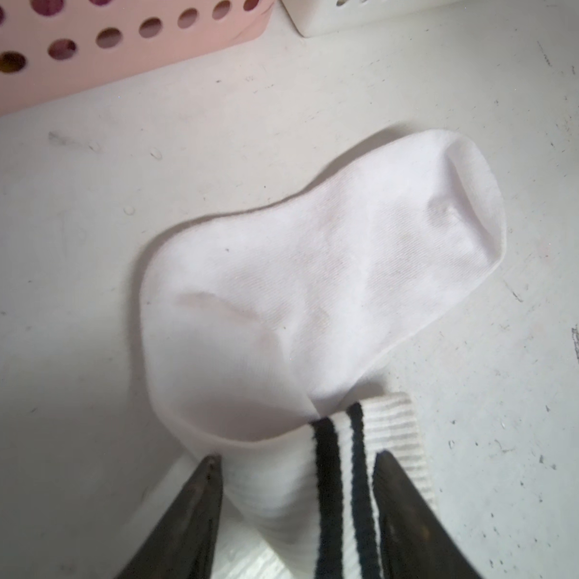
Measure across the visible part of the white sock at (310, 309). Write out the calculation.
Actual span: about 13.7 cm
Opposite edges: (247, 519), (355, 160)
Span in the image = sqrt((355 - 247)^2 + (519 - 160)^2) = 375 px
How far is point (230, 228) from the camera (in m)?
0.130
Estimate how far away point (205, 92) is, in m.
0.141
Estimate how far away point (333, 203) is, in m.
0.148
